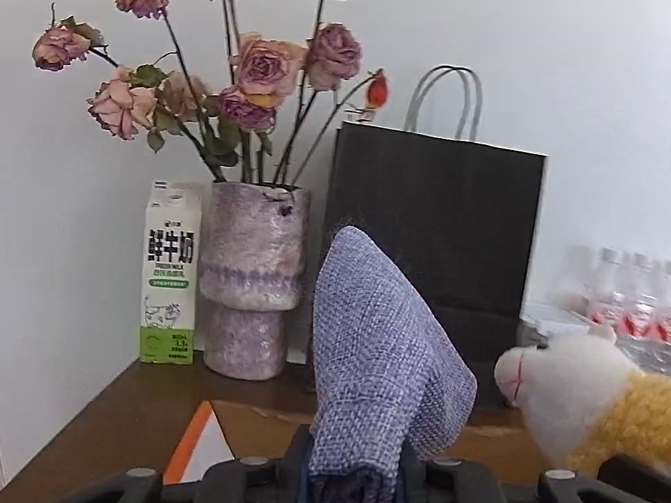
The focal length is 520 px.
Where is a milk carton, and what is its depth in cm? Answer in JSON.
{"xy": [170, 276], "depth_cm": 63.0}
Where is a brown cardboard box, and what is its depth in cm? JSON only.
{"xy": [496, 442], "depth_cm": 42.8}
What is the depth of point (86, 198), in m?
0.703
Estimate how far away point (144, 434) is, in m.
0.473
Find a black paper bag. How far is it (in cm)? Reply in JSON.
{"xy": [437, 233], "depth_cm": 61.0}
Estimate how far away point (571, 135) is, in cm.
67.7
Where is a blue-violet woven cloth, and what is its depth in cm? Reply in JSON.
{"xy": [380, 359], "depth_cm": 12.7}
